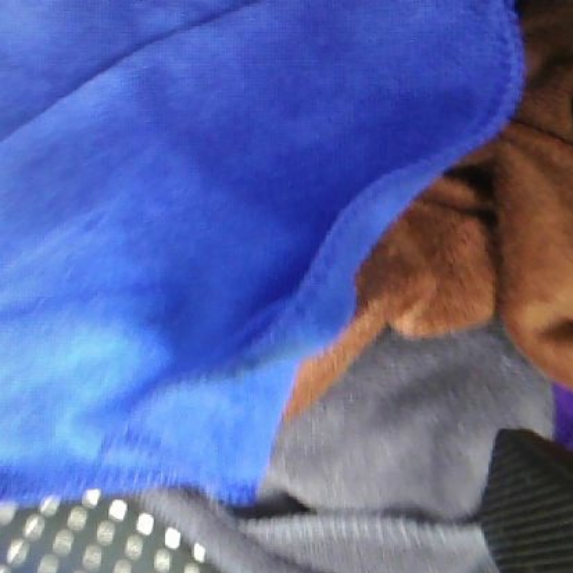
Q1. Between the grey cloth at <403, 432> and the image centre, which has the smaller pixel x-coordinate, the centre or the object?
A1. the centre

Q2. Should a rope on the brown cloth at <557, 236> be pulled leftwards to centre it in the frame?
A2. yes

